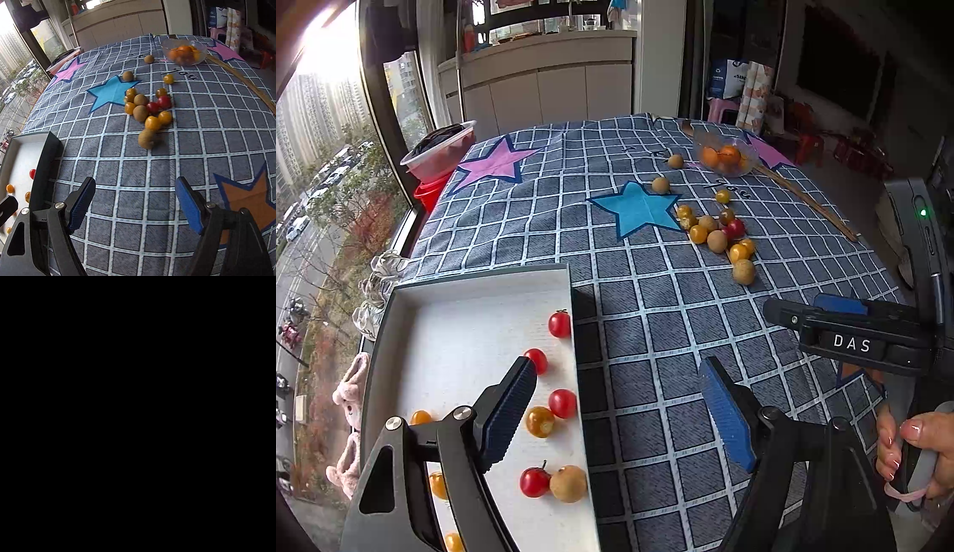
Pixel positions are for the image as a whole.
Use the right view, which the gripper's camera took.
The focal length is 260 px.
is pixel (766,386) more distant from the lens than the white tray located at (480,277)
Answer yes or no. No.
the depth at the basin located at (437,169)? Approx. 80.6 centimeters.
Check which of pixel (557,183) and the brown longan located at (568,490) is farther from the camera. Pixel (557,183).
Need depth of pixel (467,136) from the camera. Approx. 81.4 centimeters.
